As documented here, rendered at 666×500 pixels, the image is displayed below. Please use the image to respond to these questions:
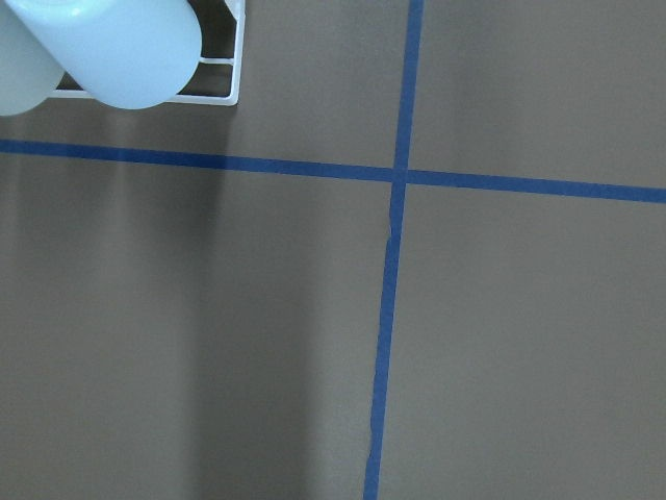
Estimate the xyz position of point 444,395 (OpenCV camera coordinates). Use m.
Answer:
(0.078, 0.103, 0.339)

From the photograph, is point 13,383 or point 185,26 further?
point 13,383

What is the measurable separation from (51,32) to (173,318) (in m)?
0.206

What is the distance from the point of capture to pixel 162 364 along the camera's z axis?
351 millimetres

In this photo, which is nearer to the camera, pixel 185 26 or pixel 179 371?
pixel 185 26

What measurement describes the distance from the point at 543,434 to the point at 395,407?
0.104m

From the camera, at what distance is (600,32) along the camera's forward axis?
329 mm

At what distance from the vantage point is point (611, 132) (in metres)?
0.329

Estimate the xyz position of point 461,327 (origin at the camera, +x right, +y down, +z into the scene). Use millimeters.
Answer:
(89, 56, 338)

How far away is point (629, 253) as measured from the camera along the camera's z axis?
12.97 inches

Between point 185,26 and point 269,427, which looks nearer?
point 185,26

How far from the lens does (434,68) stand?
336mm

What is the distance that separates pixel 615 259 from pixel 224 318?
0.907 ft

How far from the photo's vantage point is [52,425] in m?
0.357

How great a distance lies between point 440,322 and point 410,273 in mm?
40

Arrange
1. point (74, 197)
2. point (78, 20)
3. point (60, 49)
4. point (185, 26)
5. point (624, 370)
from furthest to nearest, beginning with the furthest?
1. point (74, 197)
2. point (624, 370)
3. point (185, 26)
4. point (60, 49)
5. point (78, 20)

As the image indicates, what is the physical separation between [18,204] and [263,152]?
0.616 feet

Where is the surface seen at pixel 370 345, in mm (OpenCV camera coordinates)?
(26, 69, 342)

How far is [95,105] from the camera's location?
0.352 metres

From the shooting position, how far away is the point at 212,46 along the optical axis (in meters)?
0.342

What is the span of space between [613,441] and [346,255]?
0.740 feet

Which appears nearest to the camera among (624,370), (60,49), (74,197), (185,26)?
(60,49)

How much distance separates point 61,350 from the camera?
0.355 meters
